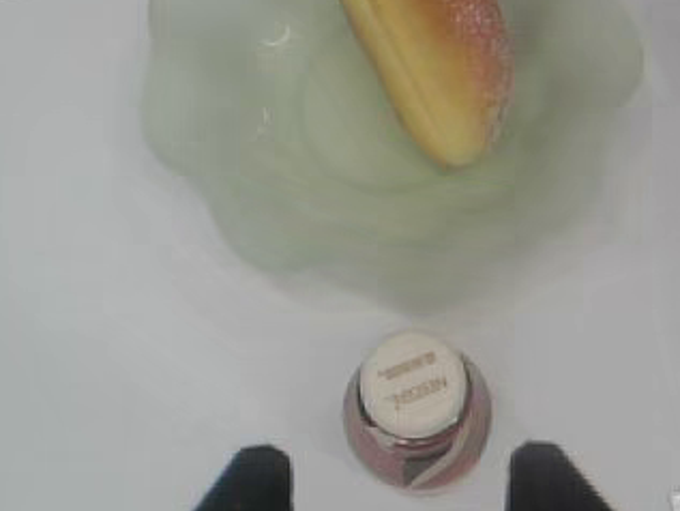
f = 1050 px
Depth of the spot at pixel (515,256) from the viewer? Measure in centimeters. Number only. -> 48.6
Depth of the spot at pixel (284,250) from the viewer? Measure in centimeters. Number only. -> 45.7
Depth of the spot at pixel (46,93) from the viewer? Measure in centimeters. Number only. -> 53.3
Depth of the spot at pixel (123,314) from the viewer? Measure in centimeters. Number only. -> 50.1
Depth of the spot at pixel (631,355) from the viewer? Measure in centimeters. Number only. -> 47.4
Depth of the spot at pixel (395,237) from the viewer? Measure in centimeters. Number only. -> 48.7
